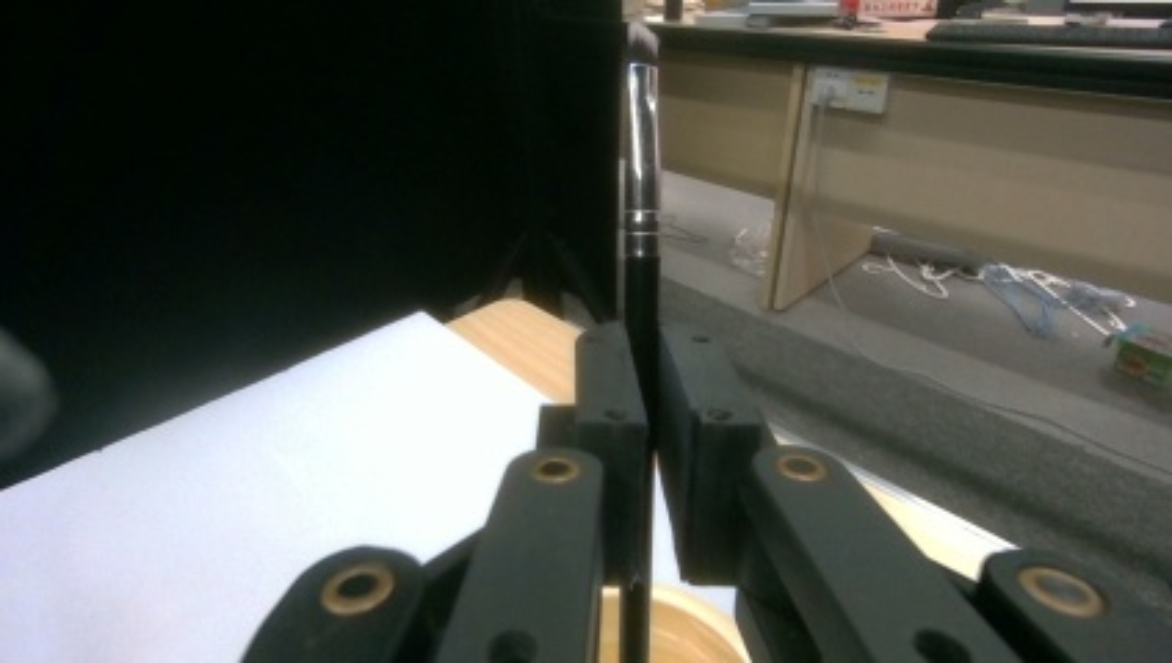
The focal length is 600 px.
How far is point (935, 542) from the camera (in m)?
0.34
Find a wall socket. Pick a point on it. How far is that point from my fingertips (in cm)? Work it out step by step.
Where the fingertips would meet: pixel (631, 377), depth ≈ 11.2 cm
Wall socket: pixel (847, 89), depth ≈ 144.7 cm
Ahead = object depth − fingertip depth = 144.7 − 11.2 = 133.5 cm
Right of the fingertips ≈ 63.1 cm
Down from the fingertips ≈ -60.0 cm
Distance = √(ahead² + right² + down²) = √(133.5² + 63.1² + (-60.0)²) = 159.4 cm
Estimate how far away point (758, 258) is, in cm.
216.5
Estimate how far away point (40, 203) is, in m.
0.66
